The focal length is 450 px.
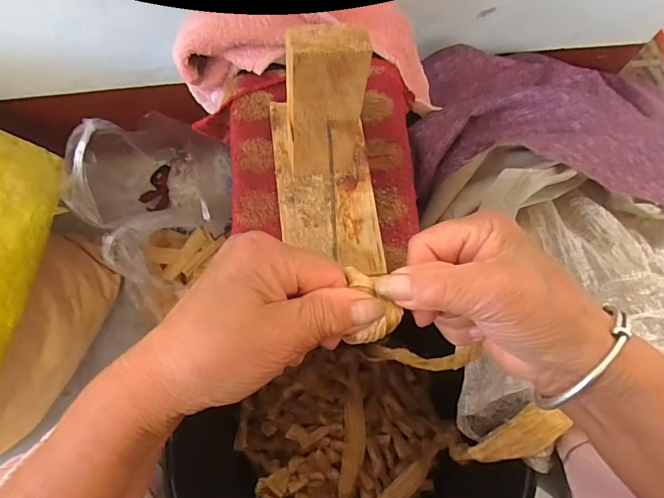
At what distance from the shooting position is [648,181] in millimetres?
423

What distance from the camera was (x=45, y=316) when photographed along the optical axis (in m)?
0.630

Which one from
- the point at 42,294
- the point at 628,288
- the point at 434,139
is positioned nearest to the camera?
the point at 628,288

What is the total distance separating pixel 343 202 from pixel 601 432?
0.689 ft

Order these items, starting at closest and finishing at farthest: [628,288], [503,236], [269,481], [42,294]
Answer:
[503,236] < [628,288] < [269,481] < [42,294]

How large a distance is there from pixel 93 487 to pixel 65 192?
1.624 ft

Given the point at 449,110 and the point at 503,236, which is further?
the point at 449,110

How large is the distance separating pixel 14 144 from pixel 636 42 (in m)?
0.924

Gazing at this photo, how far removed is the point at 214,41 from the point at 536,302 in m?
0.299

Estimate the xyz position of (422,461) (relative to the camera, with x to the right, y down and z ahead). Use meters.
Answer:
(0.111, 0.260, 0.555)

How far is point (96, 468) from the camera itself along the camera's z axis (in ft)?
0.622

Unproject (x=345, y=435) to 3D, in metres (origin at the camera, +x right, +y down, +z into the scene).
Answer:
(0.016, 0.217, 0.530)

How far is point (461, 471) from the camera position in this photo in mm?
557

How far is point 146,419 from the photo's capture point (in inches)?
7.70

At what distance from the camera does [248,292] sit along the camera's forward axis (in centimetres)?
20.1

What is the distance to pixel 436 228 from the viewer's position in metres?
0.237

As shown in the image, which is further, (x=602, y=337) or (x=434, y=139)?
(x=434, y=139)

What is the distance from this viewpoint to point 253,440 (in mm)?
581

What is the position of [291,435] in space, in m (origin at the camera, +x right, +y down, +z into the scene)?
(-0.048, 0.222, 0.541)

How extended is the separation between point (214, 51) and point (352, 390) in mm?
386

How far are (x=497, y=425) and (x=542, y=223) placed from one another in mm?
176

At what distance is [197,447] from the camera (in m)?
0.582

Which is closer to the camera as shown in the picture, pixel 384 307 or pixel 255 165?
pixel 384 307
